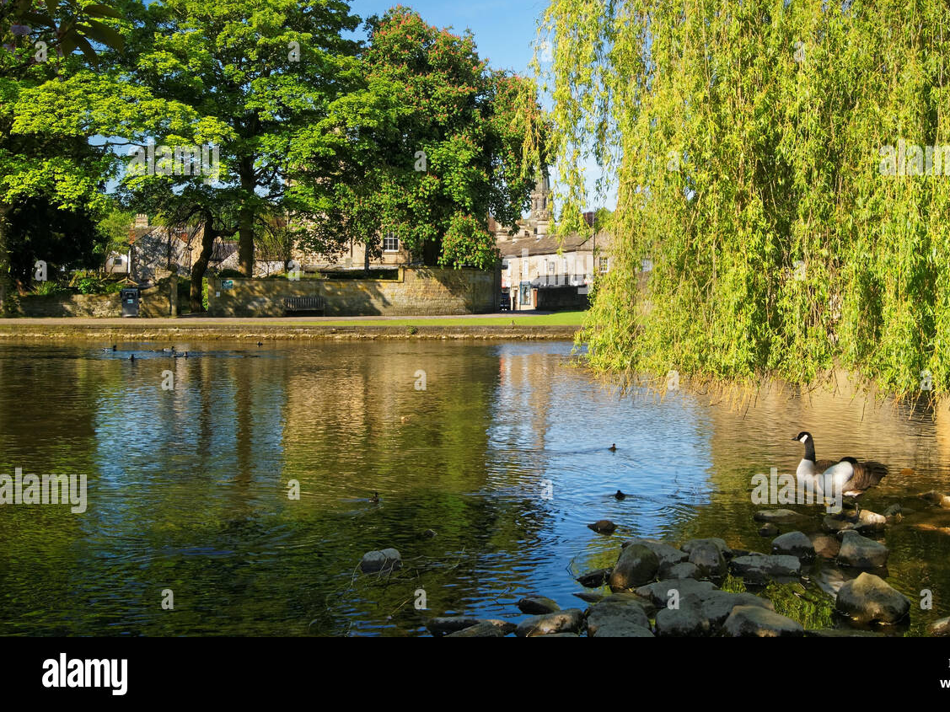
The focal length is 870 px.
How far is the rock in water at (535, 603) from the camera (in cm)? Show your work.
Edges: (517, 606), (559, 606)
Actual span ≈ 35.4 cm
Apparent span = 559 − 517 = 42 px
Distance from the camera = focal length × actual span ÷ apparent span = 870 × 35.4 ÷ 42 = 733.3 cm
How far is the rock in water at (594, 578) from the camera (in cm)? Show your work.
Edges: (576, 579), (610, 573)
Actual span ≈ 32.5 cm
Apparent span = √((610 − 576)² + (579 − 573)²) = 35 px
Distance from the camera = focal length × actual span ÷ apparent span = 870 × 32.5 ÷ 35 = 807.9 cm
